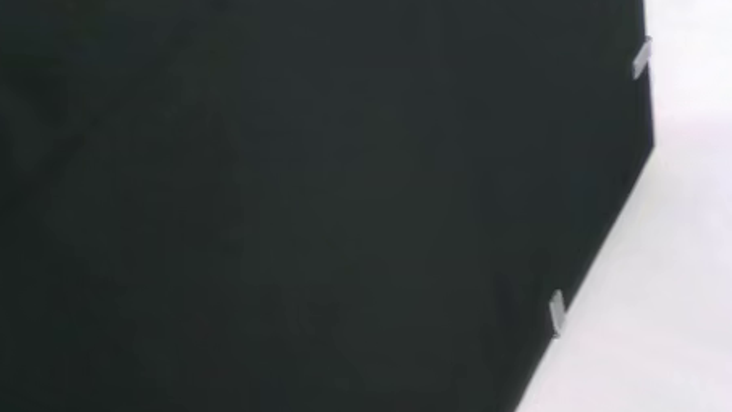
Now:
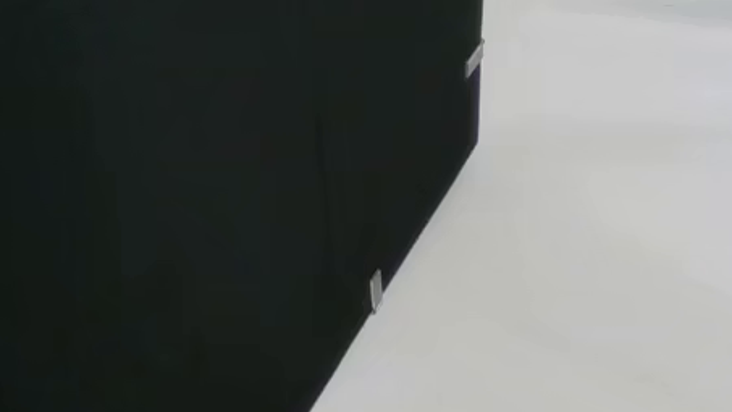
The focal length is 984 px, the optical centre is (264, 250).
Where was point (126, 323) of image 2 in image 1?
[292, 364]
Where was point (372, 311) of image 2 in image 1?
[555, 334]
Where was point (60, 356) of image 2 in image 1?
[227, 401]
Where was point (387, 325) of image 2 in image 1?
[573, 351]
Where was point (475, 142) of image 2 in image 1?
[653, 145]
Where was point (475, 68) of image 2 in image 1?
[644, 68]
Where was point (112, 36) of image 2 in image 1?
[248, 74]
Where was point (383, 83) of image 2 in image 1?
[541, 93]
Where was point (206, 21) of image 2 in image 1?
[343, 49]
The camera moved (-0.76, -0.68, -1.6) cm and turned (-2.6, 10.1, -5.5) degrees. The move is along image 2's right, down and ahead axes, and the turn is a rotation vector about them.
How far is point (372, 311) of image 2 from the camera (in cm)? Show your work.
In image 1: (555, 334)
Lens distortion: small
Corrected for the turn = (555, 334) rotated by (2.6, -10.1, 5.5) degrees = (367, 305)
Disparity in y = 305 - 311 = -6 px, too small to triangulate
Estimated depth ≈ 93.1 cm
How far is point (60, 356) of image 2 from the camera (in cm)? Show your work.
In image 1: (227, 401)
Lens distortion: small
Corrected for the turn = (227, 401) rotated by (2.6, -10.1, 5.5) degrees = (39, 346)
Disparity in x = 39 - 60 = -21 px
Pixels from centre = 39 - 264 = -225 px
Depth = (focal length × move right - pixels from centre × move ahead) / disparity = (984 × (-0.76) - (-225) × (-1.6)) / (-21) = (-747.84 - 360) / (-21) = -1107.84 / (-21) = 52.8 cm
